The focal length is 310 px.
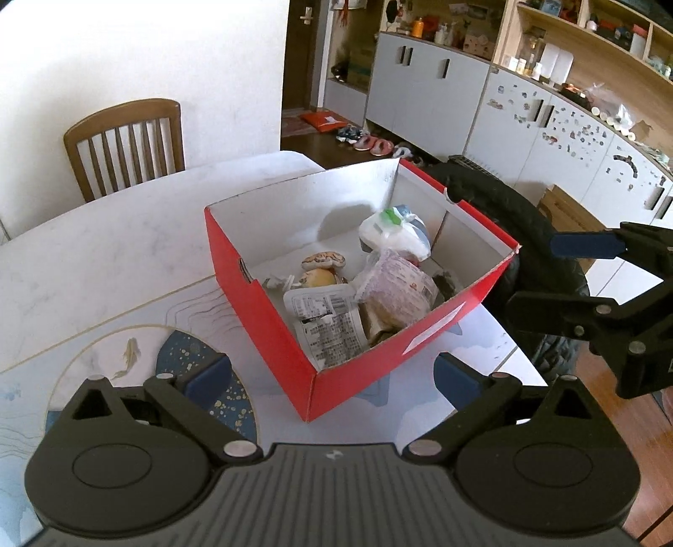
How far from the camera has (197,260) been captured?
1.248 feet

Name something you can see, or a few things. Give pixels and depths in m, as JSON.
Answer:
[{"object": "bag", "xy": [395, 235], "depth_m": 0.332}, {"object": "fish-picture mat", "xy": [126, 357], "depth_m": 0.277}, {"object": "red box", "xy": [273, 320], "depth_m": 0.220}]

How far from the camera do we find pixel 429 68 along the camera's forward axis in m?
1.69

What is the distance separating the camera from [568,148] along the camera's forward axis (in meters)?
1.20

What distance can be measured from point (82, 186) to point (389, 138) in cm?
219.8

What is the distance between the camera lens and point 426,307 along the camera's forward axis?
0.28 m

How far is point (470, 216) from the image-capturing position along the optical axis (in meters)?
0.35

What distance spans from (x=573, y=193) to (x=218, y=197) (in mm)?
1708

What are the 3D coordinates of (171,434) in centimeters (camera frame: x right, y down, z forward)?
(-3.8, 3.6, 6.0)

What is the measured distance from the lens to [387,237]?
0.34 metres

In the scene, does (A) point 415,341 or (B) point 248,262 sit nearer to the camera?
(A) point 415,341

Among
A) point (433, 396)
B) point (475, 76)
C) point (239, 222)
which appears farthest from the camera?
point (475, 76)

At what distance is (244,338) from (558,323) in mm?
283

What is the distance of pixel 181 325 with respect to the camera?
315 mm

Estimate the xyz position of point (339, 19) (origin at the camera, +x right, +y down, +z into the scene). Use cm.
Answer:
(5.3, -233.0, 210.4)

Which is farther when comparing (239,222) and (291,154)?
(291,154)

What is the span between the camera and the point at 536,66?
4.130ft

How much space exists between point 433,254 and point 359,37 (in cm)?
260.7
